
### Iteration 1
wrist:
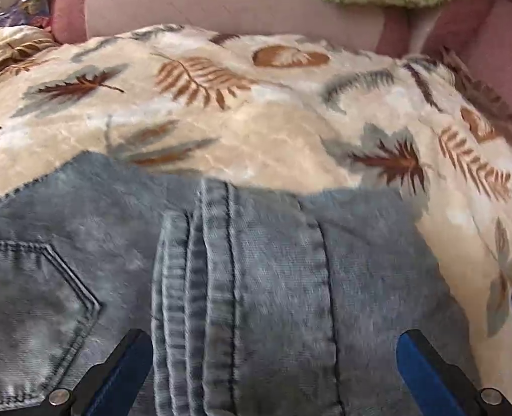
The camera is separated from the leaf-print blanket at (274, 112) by 11.2 inches.
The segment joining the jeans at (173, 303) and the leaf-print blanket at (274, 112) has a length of 8.0 inches.

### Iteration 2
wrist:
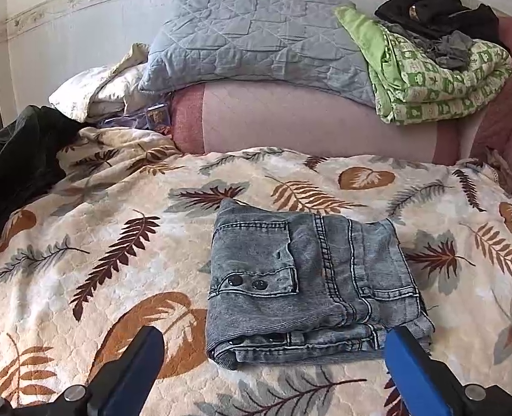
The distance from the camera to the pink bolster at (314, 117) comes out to 29.1 inches.
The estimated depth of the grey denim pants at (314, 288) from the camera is 11.5 inches.
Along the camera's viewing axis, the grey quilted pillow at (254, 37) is 26.6 inches out.
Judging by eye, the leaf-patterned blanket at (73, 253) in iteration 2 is 15.3 inches from the camera.
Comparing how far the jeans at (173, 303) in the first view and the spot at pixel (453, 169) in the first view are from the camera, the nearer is the jeans at (173, 303) in the first view.
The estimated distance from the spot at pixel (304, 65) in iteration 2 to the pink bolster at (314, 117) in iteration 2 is 5.3 inches.
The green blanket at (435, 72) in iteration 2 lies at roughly 23.1 inches from the camera.
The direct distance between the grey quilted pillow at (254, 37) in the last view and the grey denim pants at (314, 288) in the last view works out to 25.0 inches.
